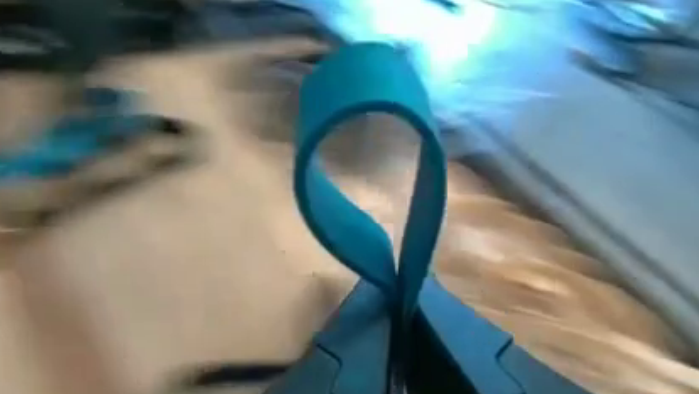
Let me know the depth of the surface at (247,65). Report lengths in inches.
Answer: 21.5 inches
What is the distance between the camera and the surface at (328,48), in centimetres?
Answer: 61.0 centimetres
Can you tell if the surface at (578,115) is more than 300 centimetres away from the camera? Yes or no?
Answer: No
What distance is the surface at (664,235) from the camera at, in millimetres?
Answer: 1931 millimetres
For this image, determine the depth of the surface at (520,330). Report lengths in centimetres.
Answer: 33.6 centimetres
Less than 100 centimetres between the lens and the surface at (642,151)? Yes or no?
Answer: No
